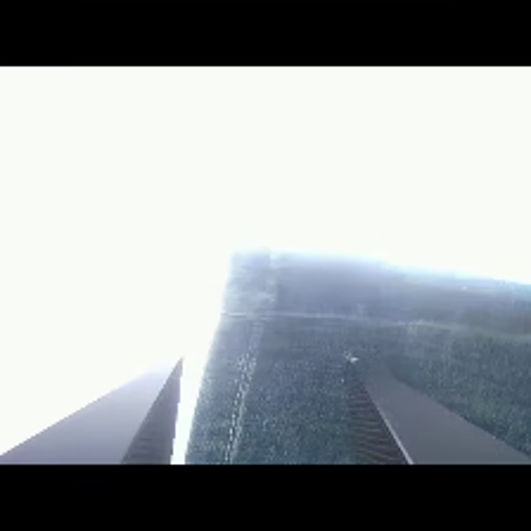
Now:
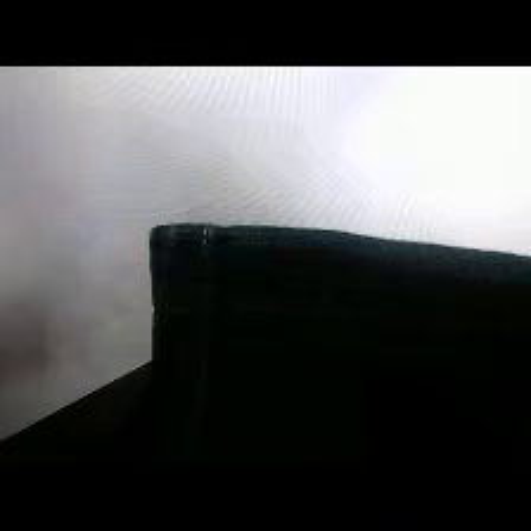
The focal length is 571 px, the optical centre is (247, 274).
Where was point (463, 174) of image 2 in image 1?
[442, 217]
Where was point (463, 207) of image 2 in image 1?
[443, 242]
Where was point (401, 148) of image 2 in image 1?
[398, 196]
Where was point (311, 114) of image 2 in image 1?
[330, 168]
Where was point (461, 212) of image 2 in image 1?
[442, 246]
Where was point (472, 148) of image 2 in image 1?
[449, 198]
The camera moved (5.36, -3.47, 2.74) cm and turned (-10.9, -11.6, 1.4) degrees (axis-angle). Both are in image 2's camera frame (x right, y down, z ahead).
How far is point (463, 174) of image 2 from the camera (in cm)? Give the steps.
In image 1: (442, 217)
Lens distortion: small
With the camera's turn undone = (442, 217) rotated by (10.9, 11.6, -1.4) degrees = (592, 85)
Parallax in x = 592 - 463 = 129 px
Pixels from centre = 592 - 247 = 345 px
Depth = (focal length × move right - pixels from centre × move ahead) / parallax = (571 × 5.36 - 345 × 2.74) / 129 = (3060.56 - 945.3) / 129 = 2115.26 / 129 = 16.4 cm
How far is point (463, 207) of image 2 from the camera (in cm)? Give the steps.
In image 1: (443, 242)
Lens distortion: small
With the camera's turn undone = (443, 242) rotated by (10.9, 11.6, -1.4) degrees = (591, 114)
Parallax in x = 591 - 463 = 128 px
Pixels from centre = 591 - 247 = 344 px
Depth = (focal length × move right - pixels from centre × move ahead) / parallax = (571 × 5.36 - 344 × 2.74) / 128 = (3060.56 - 942.56) / 128 = 2118 / 128 = 16.5 cm
